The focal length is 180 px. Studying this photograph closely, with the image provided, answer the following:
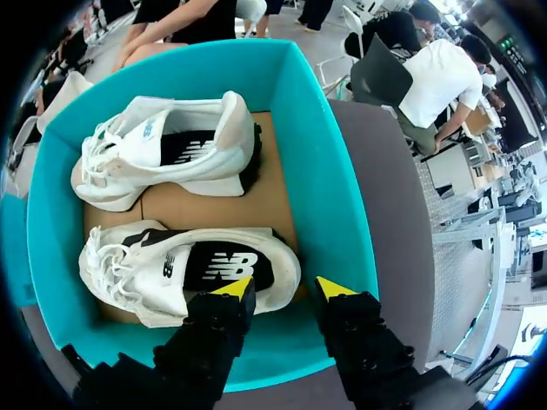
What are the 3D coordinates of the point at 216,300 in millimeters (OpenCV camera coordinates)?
(-30, 48, 81)

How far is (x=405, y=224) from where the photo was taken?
0.927ft

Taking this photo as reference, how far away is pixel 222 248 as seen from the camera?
0.180 metres

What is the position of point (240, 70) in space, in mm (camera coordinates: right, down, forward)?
(-42, -160, 173)

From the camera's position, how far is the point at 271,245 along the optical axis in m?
0.141

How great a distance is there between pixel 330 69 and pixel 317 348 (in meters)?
2.050

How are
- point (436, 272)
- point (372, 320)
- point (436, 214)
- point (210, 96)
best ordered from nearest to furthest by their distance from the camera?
point (372, 320) < point (210, 96) < point (436, 272) < point (436, 214)

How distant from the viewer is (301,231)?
8.52 inches

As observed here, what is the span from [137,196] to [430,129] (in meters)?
1.281

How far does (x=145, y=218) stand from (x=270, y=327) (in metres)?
0.210

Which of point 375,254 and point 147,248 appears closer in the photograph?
point 147,248

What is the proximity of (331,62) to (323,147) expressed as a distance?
81.85 inches

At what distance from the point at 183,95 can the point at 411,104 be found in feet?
3.051

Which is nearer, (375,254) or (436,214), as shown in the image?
(375,254)

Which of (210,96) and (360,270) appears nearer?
(360,270)

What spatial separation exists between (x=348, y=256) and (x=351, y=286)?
0.025 meters

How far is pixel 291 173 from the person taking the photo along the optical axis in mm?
218

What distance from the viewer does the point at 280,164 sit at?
0.833ft

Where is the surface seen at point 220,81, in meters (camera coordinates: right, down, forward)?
(-0.068, -0.153, 0.182)

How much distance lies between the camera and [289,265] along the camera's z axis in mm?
141

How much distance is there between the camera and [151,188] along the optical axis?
217 millimetres

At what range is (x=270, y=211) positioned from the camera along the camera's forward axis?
0.239m

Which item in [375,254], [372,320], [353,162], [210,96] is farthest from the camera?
[353,162]
